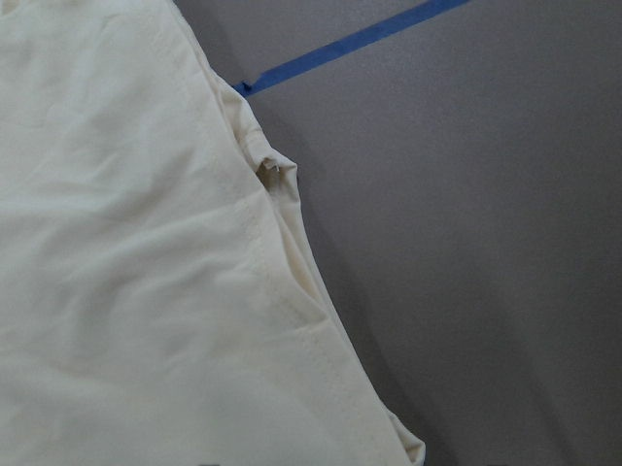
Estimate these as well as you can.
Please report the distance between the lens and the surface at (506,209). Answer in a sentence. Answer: The range from the camera to the surface at (506,209) is 0.223 m.
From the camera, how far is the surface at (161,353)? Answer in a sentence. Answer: The surface at (161,353) appears at a camera distance of 0.229 m.
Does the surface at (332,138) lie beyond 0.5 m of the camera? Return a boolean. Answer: false
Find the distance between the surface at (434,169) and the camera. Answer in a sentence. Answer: Seen from the camera, the surface at (434,169) lies at a depth of 0.232 m.
